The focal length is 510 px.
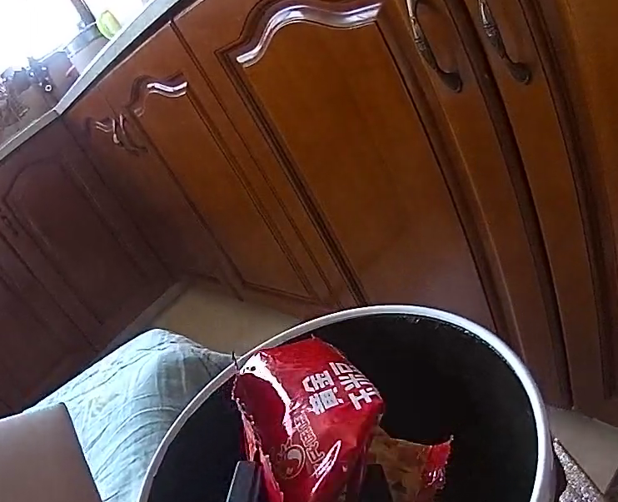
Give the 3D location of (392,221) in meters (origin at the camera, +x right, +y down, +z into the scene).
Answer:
(0.112, -0.042, 0.690)

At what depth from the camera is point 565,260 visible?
0.508 m

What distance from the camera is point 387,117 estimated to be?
56.5 cm

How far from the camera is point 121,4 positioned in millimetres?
1297

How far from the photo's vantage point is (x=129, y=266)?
1.617m

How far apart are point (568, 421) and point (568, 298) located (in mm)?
265

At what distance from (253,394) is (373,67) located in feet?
1.541

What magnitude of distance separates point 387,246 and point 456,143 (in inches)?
9.79

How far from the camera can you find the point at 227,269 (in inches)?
50.63

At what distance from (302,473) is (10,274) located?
1576mm

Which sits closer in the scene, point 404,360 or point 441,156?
point 404,360

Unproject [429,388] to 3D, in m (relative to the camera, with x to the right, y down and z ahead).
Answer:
(0.069, 0.077, 0.278)

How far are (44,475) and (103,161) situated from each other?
1407 millimetres

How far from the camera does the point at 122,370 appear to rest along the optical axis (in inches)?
21.53

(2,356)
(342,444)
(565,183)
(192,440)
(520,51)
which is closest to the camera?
(342,444)

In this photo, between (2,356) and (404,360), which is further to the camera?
(2,356)

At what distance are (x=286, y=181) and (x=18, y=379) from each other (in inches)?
46.56

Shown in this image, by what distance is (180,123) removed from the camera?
0.933 meters

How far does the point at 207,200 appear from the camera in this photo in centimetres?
107.8

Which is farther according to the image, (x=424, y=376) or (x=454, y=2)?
(x=454, y=2)

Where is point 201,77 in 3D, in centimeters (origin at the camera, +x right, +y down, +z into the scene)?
(-16.5, -28.1, 77.1)

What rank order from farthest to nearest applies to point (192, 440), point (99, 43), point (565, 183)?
1. point (99, 43)
2. point (565, 183)
3. point (192, 440)

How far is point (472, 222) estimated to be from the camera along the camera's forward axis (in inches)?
22.75
